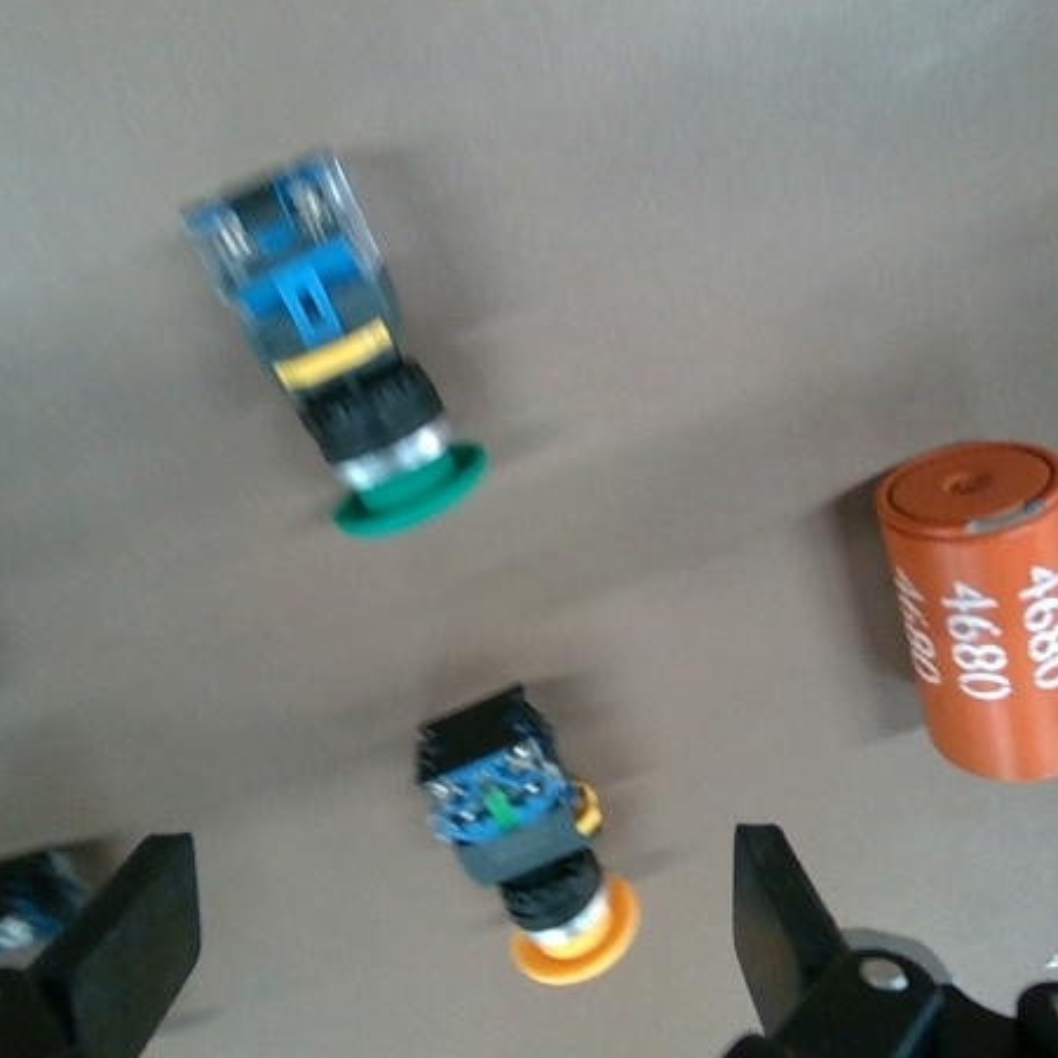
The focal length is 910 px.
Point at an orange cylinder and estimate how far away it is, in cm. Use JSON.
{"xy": [977, 517], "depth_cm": 21.4}
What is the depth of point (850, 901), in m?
0.301
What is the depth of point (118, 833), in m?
0.257
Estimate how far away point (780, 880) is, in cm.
12.9
